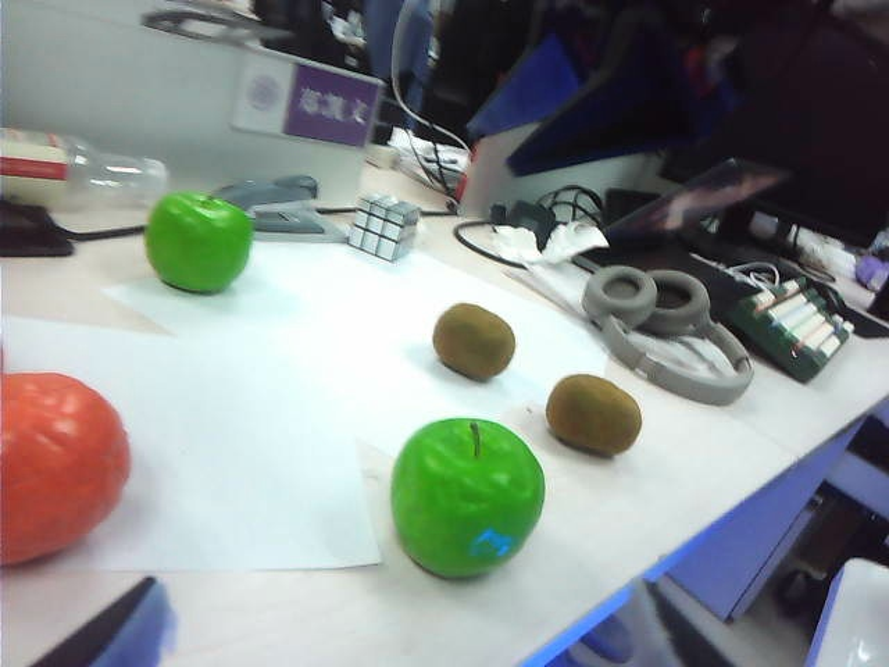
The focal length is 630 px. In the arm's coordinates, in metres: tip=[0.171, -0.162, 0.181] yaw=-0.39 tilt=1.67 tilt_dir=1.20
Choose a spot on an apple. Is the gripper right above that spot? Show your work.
Apple: at (467, 480)
Where the gripper would land: below the image
Gap right in the image ≈ 0.038 m
Gap up in the image ≈ 0.176 m
Image right, in the arm's axes = (cos(yaw), sin(yaw)) = (cos(-0.39), sin(-0.39)) = (0.925, -0.380)
Image up, in the arm's axes = (-sin(yaw), cos(yaw)) = (0.380, 0.925)
Move = gap right × image right + gap up × image up = 0.038 × (0.925, -0.380) + 0.176 × (0.380, 0.925) = (0.102, 0.148) m
Target = tip + move = (0.171, -0.162) + (0.102, 0.148) = (0.273, -0.014) m
Distance to move = √(0.102² + 0.148²) = 0.180 m
Lined up (within 0.02 m)? 0.180 ≥ 0.02, so no
